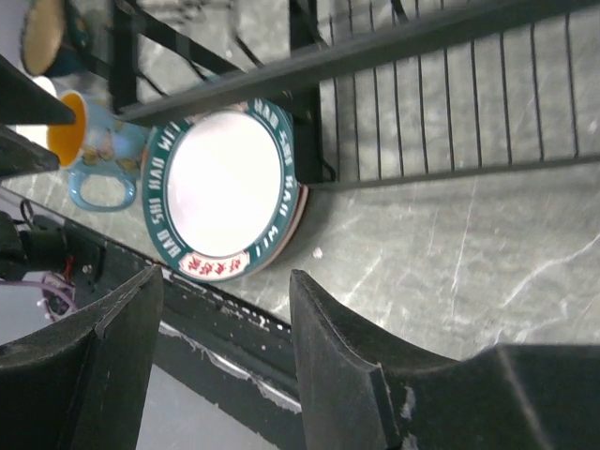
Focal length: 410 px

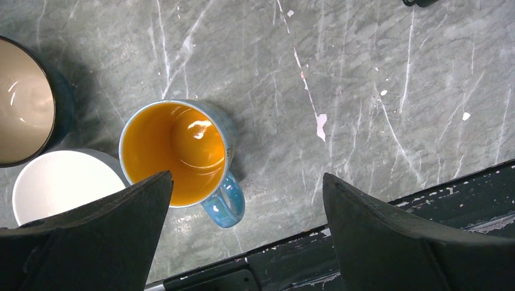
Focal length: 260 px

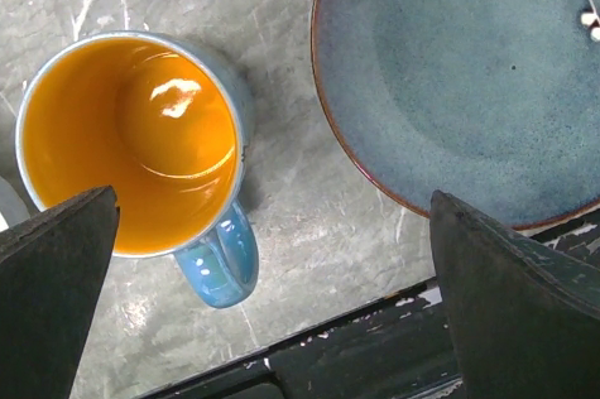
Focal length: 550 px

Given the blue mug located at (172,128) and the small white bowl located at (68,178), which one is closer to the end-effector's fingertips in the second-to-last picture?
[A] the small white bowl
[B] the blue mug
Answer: [B] the blue mug
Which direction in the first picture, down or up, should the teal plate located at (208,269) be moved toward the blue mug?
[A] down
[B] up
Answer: [B] up
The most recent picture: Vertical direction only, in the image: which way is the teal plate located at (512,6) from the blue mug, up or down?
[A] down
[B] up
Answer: [B] up
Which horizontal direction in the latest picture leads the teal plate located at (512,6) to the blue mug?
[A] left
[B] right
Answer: [A] left
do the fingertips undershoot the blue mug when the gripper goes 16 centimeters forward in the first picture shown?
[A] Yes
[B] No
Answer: [A] Yes
